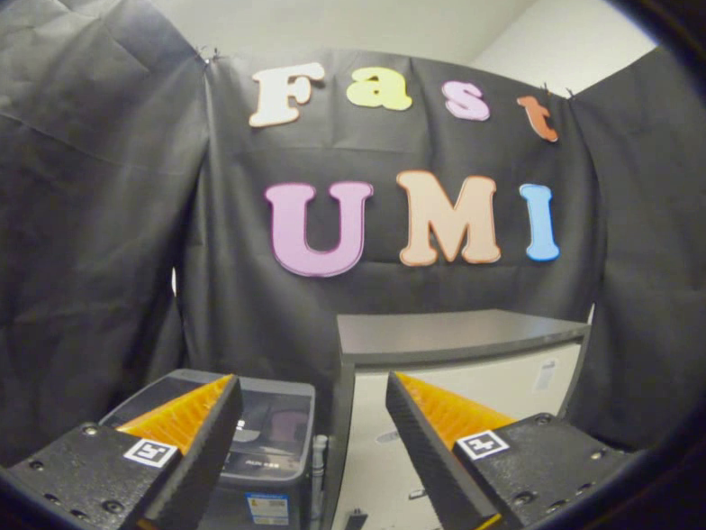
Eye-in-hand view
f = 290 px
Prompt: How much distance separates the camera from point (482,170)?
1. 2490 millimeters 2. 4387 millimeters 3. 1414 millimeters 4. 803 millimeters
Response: 4.

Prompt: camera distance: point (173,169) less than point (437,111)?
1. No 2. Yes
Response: 2.

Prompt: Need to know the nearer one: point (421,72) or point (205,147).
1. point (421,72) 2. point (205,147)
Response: 2.

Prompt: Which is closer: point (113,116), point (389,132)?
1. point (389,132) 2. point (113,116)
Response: 2.

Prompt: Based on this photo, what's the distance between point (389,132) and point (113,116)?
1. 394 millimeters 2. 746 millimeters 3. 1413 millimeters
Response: 2.

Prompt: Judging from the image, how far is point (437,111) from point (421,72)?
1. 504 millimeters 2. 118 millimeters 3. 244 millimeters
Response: 3.

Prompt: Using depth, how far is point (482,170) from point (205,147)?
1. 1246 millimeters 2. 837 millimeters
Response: 2.

